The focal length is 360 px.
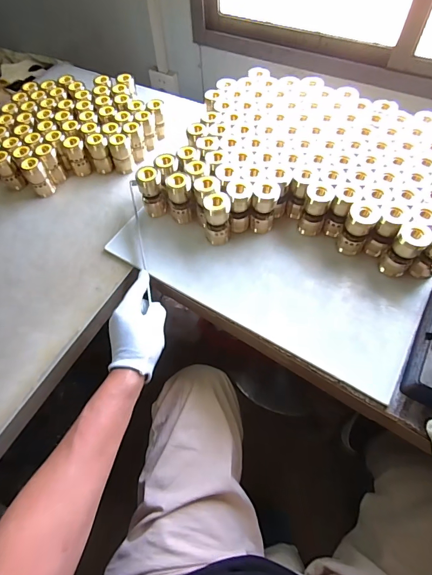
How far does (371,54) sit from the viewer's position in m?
0.708

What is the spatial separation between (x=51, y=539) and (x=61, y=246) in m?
0.444

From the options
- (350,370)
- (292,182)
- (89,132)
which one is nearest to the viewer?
(350,370)

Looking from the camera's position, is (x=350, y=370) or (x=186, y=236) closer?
(x=350, y=370)

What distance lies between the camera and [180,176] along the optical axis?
1.912ft

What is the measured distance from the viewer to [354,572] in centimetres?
54.7

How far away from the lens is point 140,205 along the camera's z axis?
0.654 meters

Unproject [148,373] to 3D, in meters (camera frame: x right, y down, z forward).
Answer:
(-0.091, 0.113, 0.473)

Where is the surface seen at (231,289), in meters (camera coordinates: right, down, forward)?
(0.025, 0.001, 0.575)

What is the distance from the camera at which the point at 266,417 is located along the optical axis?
1.204m

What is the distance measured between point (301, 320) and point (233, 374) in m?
0.723

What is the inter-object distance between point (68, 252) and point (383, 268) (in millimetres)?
544

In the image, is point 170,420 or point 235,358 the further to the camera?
point 235,358

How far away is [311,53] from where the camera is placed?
0.772m

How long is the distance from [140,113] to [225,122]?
0.195 meters

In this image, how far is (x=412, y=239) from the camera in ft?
1.689

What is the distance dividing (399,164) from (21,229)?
0.681m

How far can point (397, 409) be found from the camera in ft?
1.622

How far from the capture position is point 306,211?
58.0 cm

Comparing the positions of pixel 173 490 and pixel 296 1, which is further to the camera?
pixel 296 1

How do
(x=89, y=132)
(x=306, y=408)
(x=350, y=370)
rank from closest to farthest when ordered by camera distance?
(x=350, y=370)
(x=89, y=132)
(x=306, y=408)

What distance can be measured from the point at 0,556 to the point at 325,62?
0.963 metres

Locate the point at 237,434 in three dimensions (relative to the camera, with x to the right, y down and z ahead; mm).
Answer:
(37, 260, 649)
